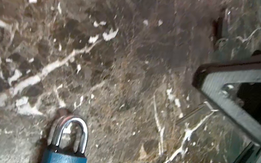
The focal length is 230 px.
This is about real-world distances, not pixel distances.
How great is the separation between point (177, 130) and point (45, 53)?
210 millimetres

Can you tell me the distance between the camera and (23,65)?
14.6 centimetres

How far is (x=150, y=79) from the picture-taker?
26.4 centimetres

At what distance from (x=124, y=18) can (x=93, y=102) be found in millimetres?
85

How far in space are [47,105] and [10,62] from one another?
40mm

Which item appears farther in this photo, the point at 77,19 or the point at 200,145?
the point at 200,145

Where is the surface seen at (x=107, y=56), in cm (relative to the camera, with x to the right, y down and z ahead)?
(-2.3, -2.2, 21.0)

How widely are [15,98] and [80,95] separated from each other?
56 mm

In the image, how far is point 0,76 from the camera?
0.439 feet

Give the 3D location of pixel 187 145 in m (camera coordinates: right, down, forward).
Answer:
(0.075, 0.083, 0.336)

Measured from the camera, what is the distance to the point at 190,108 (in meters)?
0.34

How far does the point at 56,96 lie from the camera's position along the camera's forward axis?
16.8cm

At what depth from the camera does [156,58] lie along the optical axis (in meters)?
0.27

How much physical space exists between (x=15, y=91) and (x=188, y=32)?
253mm

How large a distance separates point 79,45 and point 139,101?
0.314 ft

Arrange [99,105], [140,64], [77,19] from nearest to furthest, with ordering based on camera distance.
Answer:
[77,19]
[99,105]
[140,64]

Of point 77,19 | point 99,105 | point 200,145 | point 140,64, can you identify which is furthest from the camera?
point 200,145

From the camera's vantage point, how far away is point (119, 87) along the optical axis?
0.22 meters

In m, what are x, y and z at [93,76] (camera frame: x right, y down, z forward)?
(-0.034, -0.004, 0.196)

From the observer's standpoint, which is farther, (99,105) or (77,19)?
(99,105)

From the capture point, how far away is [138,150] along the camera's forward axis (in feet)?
0.82

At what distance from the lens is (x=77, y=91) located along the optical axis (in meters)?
0.18
